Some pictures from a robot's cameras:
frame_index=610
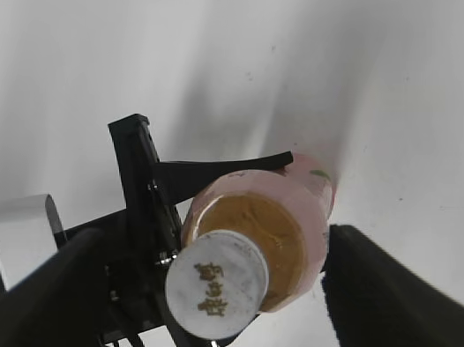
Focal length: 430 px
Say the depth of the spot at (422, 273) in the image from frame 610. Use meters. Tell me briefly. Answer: About 0.325 m from the camera.
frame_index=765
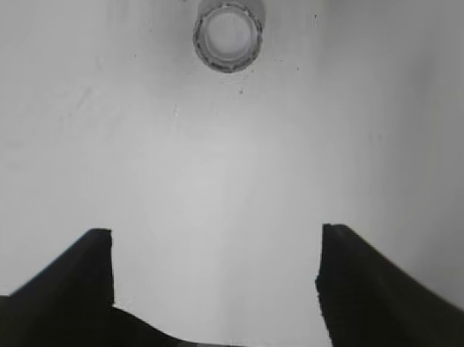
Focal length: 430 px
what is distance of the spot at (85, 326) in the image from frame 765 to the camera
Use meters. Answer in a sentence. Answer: It's roughly 0.097 m from the lens.
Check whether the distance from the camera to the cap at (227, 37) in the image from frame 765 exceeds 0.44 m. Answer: no
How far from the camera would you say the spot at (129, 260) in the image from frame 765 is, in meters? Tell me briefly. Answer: Roughly 0.248 m.
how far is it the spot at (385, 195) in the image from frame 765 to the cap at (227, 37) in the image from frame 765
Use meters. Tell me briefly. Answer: Roughly 0.112 m.
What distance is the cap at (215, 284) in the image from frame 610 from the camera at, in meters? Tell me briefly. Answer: Maybe 0.130 m.
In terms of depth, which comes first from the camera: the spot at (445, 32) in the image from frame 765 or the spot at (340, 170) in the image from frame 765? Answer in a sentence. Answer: The spot at (445, 32) in the image from frame 765 is nearer.
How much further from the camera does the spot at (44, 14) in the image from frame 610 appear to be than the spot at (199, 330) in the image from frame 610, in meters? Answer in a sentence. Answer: It's 0.262 m farther away.
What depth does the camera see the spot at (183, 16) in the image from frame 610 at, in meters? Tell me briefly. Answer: Approximately 0.359 m.
